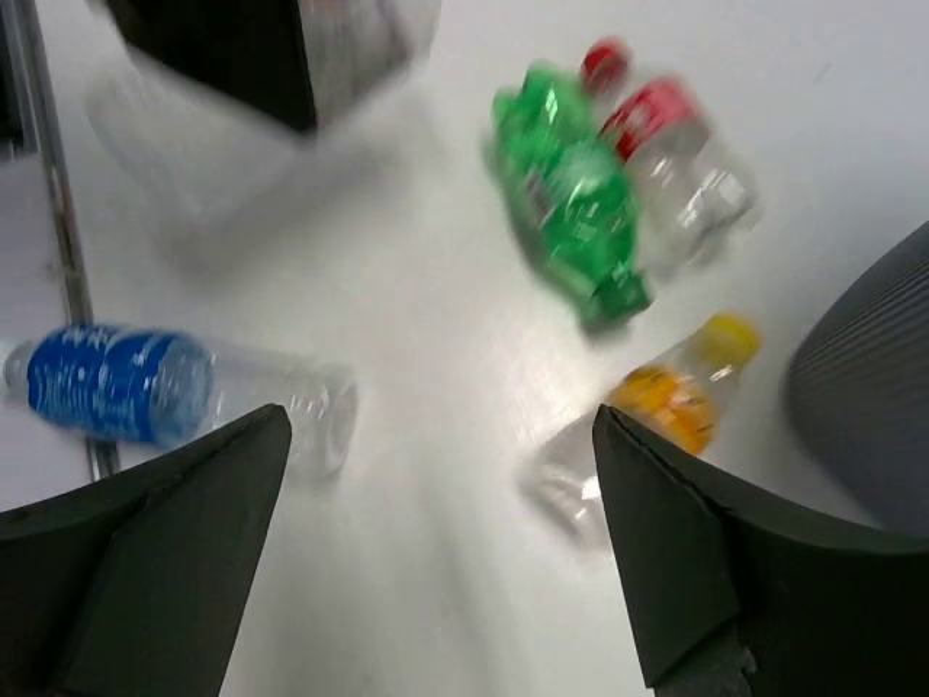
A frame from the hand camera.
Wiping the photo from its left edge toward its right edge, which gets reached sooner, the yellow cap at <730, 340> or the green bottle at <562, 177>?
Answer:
the green bottle
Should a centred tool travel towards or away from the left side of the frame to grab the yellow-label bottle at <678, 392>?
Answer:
away from
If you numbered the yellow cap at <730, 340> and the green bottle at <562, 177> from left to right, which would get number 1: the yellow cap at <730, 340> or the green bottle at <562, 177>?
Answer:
the green bottle
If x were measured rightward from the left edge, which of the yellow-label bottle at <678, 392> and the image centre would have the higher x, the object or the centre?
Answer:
the object
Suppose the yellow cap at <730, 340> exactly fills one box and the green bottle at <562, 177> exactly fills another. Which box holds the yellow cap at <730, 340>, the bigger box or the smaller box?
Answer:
the smaller box
